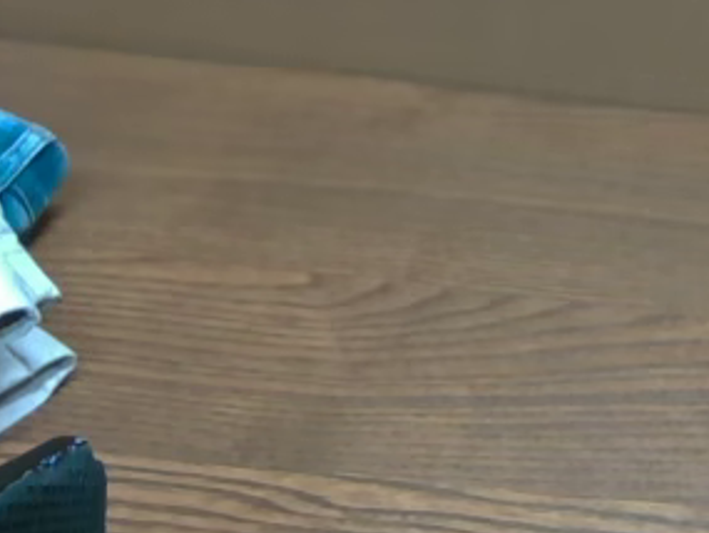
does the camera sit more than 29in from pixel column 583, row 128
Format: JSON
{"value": false}
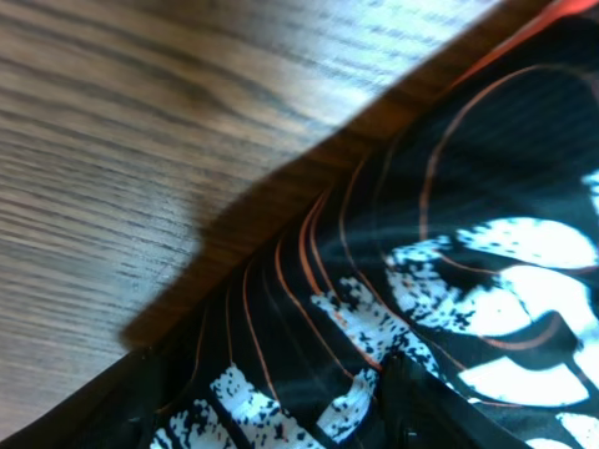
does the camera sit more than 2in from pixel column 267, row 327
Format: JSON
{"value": true}
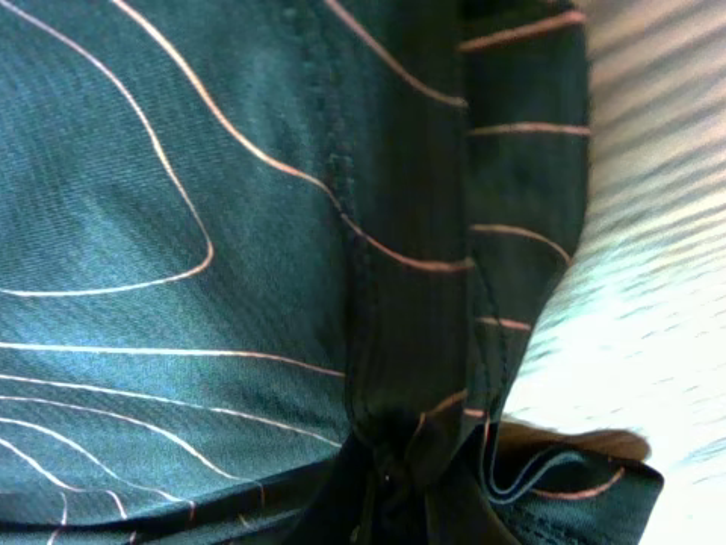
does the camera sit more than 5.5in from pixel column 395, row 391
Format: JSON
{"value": false}
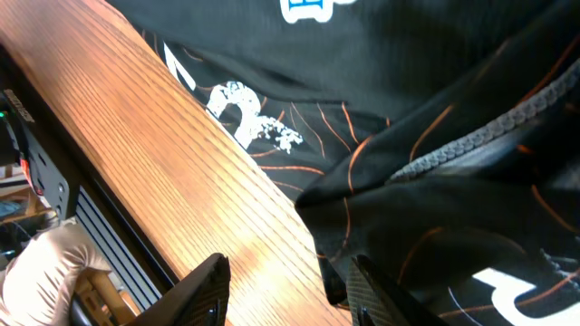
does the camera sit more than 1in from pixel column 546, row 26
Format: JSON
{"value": true}
